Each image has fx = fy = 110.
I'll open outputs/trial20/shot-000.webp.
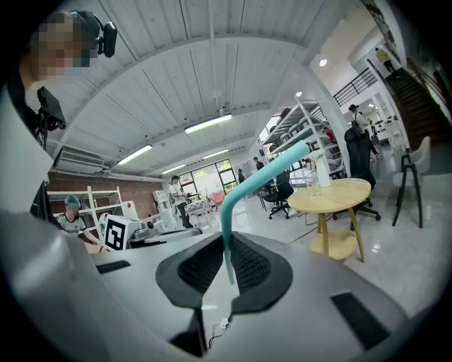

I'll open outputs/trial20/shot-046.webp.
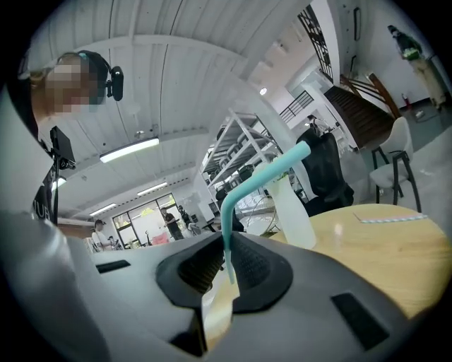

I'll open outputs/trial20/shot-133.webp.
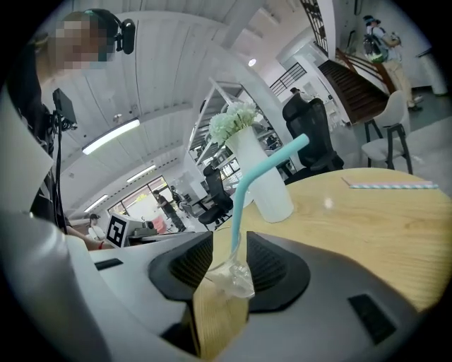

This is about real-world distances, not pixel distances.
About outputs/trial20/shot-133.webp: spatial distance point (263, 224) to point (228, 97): 4.4 feet
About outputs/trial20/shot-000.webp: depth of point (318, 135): 4.4 feet
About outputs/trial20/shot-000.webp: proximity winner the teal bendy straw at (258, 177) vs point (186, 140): the teal bendy straw at (258, 177)
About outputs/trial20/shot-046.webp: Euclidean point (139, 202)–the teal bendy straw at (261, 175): 18.1 feet
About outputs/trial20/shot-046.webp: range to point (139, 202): 12.7 feet
